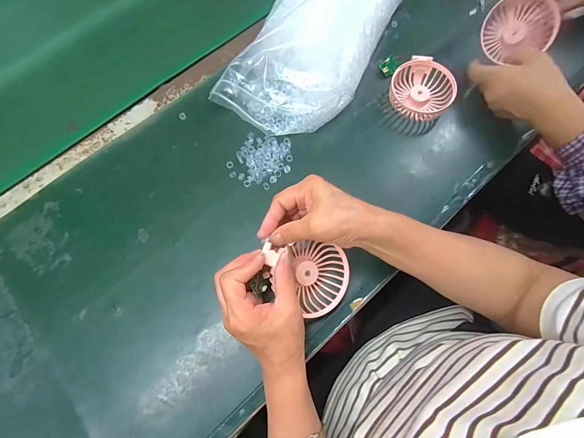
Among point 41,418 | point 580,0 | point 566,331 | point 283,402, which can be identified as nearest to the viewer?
point 566,331

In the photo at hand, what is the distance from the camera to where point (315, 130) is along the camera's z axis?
43.9 centimetres

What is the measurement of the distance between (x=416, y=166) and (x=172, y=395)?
16.10 inches

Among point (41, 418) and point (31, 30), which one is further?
point (31, 30)

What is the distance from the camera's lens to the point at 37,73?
1.877ft

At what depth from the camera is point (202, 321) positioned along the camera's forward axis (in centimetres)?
37.2

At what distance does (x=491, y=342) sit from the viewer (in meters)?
0.27

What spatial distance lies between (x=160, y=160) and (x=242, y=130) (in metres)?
0.12

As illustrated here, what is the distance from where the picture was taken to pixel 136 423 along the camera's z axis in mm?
342

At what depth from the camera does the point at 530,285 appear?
306mm

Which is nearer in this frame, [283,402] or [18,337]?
[283,402]

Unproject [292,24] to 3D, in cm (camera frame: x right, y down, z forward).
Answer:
(0.1, -28.1, 43.5)

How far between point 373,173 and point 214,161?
8.74 inches

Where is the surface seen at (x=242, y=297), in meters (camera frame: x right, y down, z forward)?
(-0.044, 0.071, 0.286)

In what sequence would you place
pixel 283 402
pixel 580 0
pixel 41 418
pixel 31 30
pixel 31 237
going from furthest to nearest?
pixel 31 30
pixel 580 0
pixel 31 237
pixel 41 418
pixel 283 402

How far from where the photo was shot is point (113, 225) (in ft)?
1.36

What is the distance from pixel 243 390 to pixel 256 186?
244mm

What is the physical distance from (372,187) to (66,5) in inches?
28.68

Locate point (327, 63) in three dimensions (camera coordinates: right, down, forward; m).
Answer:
(0.051, -0.224, 0.433)

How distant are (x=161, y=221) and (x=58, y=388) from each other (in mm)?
213

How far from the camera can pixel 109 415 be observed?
0.35 metres

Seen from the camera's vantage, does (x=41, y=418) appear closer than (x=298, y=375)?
No

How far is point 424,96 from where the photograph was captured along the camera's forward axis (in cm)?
43.3
